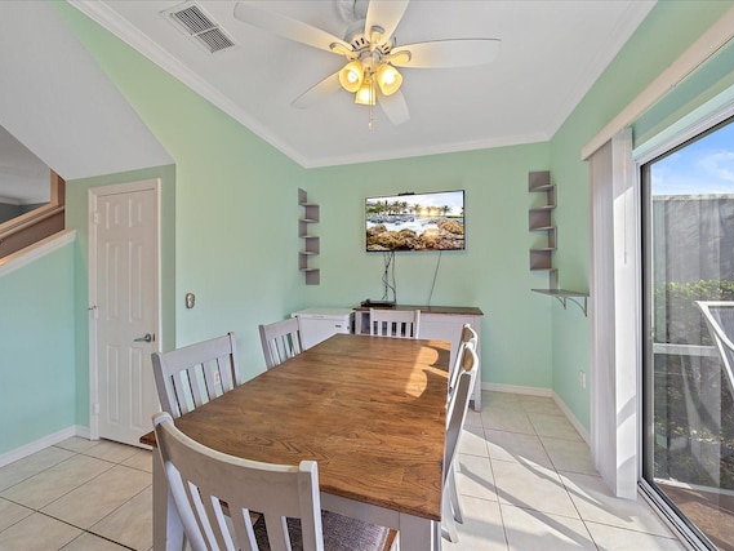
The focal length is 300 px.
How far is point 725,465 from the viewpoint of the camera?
1347mm

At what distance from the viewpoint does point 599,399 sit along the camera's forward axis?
188 centimetres

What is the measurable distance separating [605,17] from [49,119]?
3.53 m

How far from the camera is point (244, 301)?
2.82 meters

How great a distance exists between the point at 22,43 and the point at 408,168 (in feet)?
9.98

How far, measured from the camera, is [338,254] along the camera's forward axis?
383 cm

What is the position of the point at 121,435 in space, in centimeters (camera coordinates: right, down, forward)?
(-187, 122, 230)

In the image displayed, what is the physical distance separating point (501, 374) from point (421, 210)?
6.56 feet

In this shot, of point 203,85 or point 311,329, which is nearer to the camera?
point 203,85

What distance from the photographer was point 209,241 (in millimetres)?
2428

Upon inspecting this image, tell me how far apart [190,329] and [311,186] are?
2380mm

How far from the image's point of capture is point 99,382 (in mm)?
2377

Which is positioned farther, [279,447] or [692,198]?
[692,198]

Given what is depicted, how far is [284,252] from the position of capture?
3477 millimetres

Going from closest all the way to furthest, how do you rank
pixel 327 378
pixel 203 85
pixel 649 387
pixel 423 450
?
pixel 423 450, pixel 327 378, pixel 649 387, pixel 203 85

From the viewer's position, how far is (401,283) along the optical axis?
11.7 ft

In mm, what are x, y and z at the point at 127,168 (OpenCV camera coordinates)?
(-1804, -804, 2270)

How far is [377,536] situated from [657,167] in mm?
2269

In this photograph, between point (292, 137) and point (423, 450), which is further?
point (292, 137)

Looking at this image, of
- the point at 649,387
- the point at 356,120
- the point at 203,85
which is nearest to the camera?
the point at 649,387

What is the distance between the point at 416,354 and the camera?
1.79 metres

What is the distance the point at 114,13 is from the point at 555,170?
3518 millimetres

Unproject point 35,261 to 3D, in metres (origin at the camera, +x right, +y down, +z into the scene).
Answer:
(-2.48, -0.11, 2.26)
